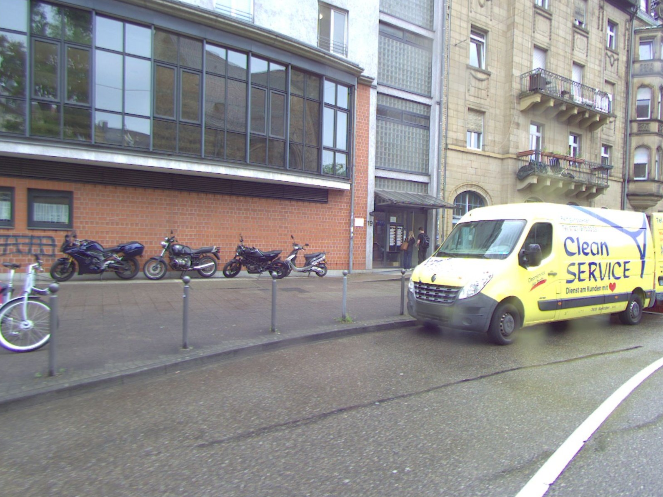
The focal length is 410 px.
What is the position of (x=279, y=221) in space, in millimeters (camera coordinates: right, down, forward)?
(-1796, -899, 14373)

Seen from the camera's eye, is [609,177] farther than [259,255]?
Yes

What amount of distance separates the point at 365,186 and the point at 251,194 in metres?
4.60

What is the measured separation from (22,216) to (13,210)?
0.68 ft

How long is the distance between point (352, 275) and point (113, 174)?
25.4 ft

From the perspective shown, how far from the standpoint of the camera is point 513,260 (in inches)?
267

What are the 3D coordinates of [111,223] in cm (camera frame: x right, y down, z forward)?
(-624, -69, 1192)

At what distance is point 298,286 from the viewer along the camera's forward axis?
11025 mm

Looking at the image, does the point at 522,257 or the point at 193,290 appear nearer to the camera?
the point at 522,257

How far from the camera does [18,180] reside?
10.9 metres

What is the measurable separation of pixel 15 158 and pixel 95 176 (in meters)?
1.77

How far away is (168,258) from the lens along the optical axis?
12.1 meters

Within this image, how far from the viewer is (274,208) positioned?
14245mm

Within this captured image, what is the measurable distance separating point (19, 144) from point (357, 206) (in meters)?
10.3

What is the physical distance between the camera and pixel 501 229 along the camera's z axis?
28.2 ft

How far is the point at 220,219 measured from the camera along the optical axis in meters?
13.4

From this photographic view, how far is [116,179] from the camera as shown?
1195cm

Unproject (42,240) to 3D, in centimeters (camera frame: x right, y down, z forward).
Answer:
(-766, -20, 1116)

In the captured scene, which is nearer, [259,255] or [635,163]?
[259,255]

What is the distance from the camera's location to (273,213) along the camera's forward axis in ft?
46.7

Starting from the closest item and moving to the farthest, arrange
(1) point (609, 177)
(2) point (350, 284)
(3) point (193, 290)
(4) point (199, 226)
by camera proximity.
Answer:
(3) point (193, 290) → (2) point (350, 284) → (4) point (199, 226) → (1) point (609, 177)

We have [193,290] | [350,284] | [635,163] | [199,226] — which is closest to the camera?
[193,290]

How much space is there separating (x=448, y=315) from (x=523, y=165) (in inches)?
600
